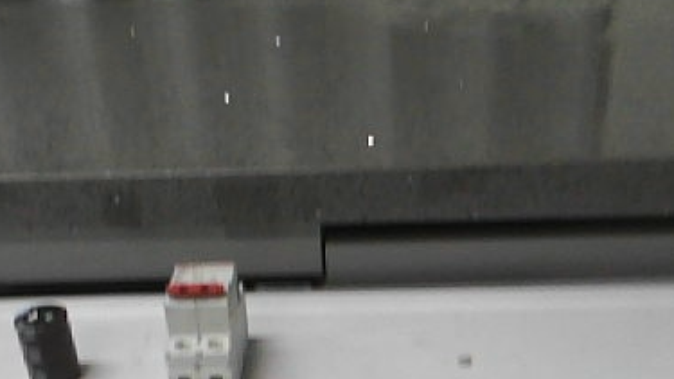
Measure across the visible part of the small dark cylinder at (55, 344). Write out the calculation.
Actual size: about 2.8 cm
Endpoints: (24, 353), (73, 340)
Apparent size = sqrt((73 - 24)^2 + (353 - 340)^2) = 51 px
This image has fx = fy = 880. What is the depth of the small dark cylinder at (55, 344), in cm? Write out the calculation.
Depth = focal length * actual size / apparent size = 880 * 2.8 / 51 = 48.3 cm
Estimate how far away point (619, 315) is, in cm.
55.1
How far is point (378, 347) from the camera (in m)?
0.537
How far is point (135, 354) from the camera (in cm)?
54.9
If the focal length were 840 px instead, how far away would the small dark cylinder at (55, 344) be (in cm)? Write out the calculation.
Depth = focal length * actual size / apparent size = 840 * 2.8 / 51 = 46.1 cm
